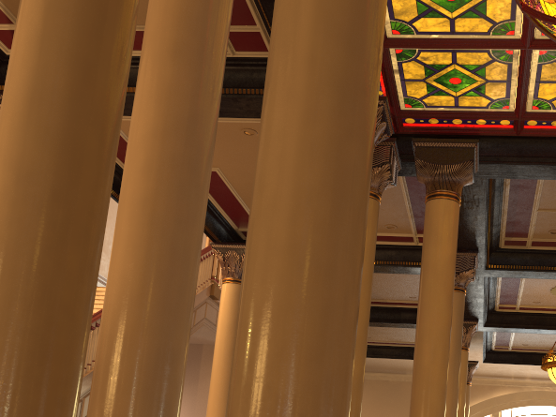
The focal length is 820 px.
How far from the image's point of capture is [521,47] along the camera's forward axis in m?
7.05

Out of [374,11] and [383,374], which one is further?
[383,374]

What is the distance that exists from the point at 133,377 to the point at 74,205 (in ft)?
2.82

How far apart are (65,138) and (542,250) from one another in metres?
10.2

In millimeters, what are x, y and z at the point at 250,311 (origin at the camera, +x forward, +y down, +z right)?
(2290, 284, -74)

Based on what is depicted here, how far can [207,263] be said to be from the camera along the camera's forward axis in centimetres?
1698

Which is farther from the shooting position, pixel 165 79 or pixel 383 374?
pixel 383 374

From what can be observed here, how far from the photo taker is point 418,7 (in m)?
6.87

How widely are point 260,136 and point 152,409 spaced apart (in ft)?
3.99

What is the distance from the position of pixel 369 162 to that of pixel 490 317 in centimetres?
1364

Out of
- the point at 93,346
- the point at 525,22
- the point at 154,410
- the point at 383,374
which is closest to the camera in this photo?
the point at 154,410

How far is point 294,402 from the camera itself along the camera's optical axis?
84.3 inches

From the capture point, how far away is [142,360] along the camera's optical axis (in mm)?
3190

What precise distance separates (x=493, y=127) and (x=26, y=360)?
690cm

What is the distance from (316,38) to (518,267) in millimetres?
10103

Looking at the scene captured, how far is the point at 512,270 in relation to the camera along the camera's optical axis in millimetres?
11938

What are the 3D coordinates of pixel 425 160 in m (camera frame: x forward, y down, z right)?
(8.26, -0.48, 1.46)

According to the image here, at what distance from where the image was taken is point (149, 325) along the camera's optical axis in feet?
10.6

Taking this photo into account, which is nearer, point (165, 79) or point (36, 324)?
point (36, 324)

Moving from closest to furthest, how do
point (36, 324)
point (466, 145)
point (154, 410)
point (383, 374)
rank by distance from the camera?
point (36, 324) < point (154, 410) < point (466, 145) < point (383, 374)

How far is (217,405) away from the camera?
453 inches

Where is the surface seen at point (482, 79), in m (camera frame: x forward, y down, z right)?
(7.69, -1.19, 1.87)

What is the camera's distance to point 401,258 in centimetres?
1238
